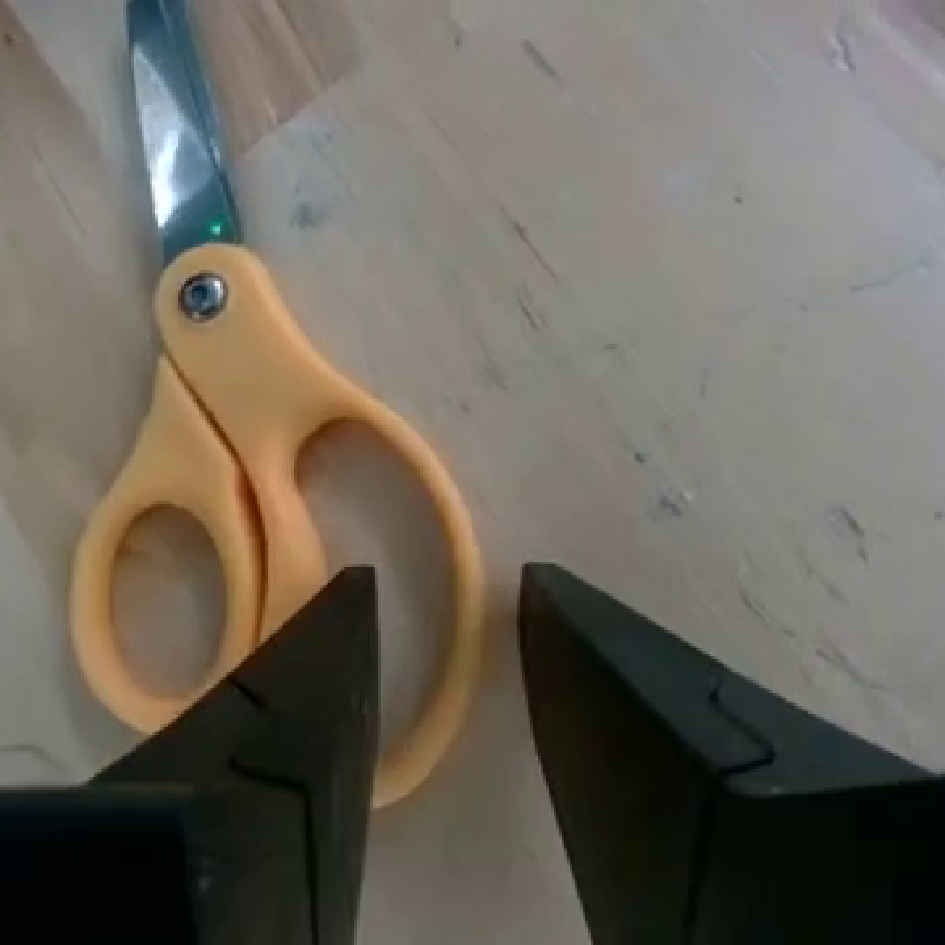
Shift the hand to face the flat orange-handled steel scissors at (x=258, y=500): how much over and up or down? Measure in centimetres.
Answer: Shift 2.8 cm to the left and 1.0 cm up.
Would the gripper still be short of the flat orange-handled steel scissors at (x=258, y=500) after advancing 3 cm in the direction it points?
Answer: no
